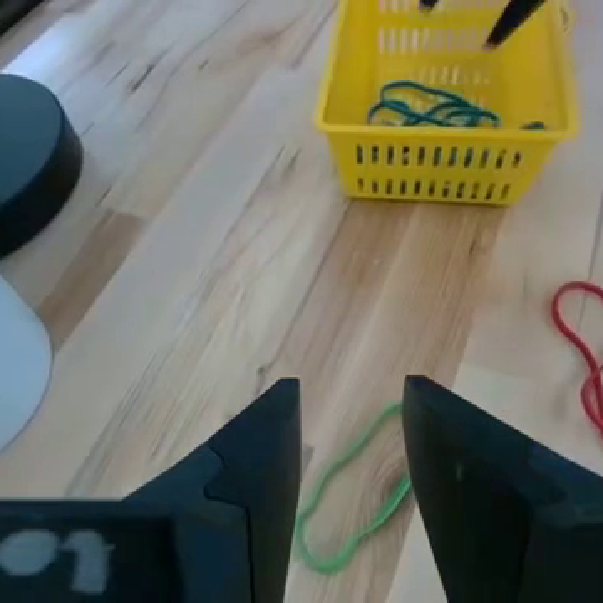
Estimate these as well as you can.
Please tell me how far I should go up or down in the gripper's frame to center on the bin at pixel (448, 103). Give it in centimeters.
Up 6.0 centimeters.
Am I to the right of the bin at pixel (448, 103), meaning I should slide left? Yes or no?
No.
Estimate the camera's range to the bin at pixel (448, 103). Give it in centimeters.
32.2 centimeters.
